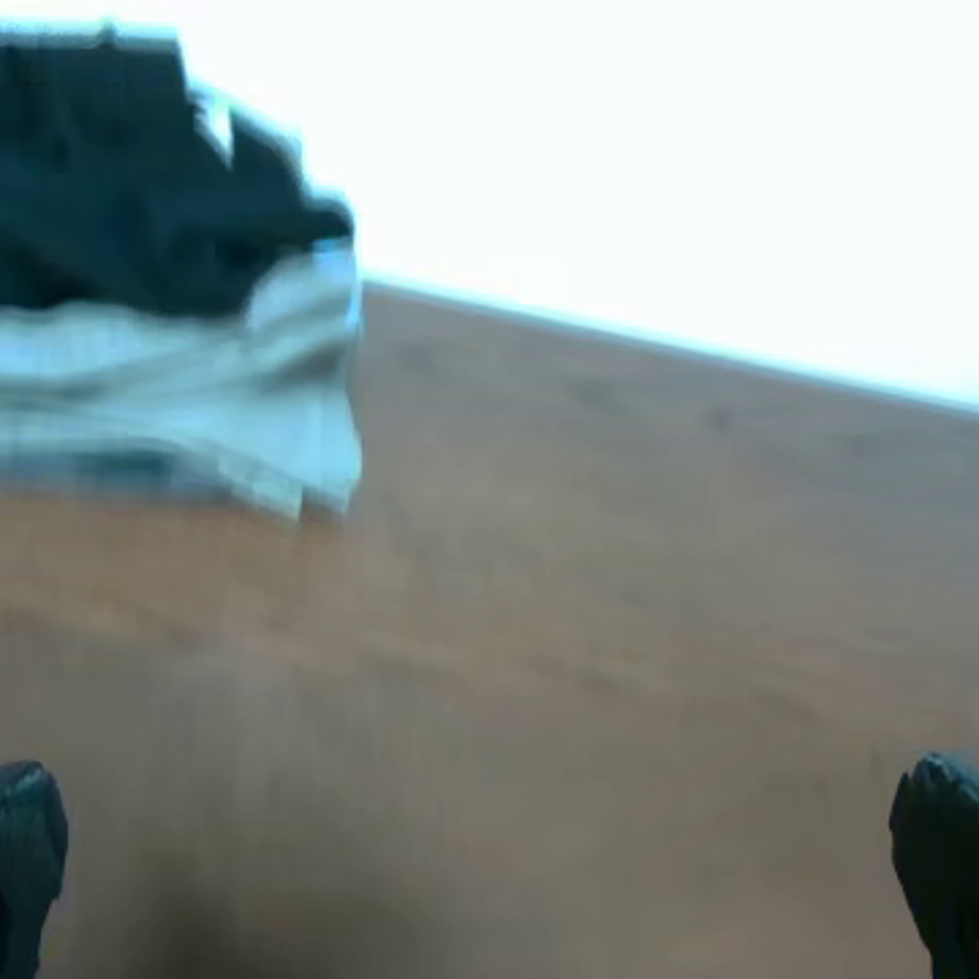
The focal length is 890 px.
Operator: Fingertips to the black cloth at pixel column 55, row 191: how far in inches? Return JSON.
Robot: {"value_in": 13.5}
